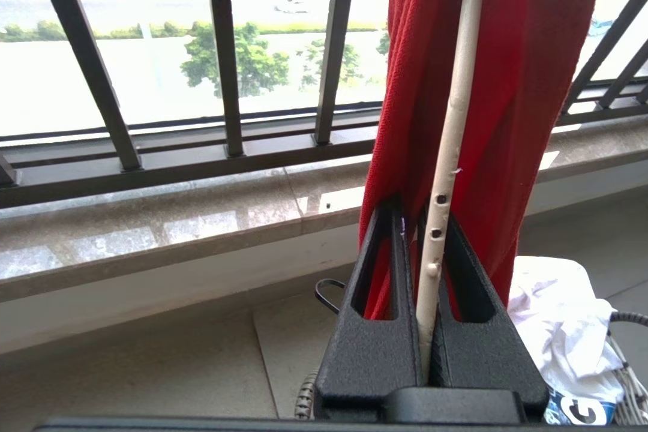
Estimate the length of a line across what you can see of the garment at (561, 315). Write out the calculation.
Actual size ~ 17.0 cm
Edges: (553, 258), (573, 396)
Apparent size = sqrt((573 - 553)**2 + (396 - 258)**2) = 139 px
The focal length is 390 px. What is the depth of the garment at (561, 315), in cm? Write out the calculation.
Distance from the camera = focal length * actual size / apparent size = 390 * 17.0 / 139 = 47.7 cm
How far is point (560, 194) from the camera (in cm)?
91.5
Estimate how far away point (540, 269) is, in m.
0.51
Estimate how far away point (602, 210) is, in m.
1.18
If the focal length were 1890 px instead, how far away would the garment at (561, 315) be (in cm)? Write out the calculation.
Distance from the camera = focal length * actual size / apparent size = 1890 * 17.0 / 139 = 231.2 cm
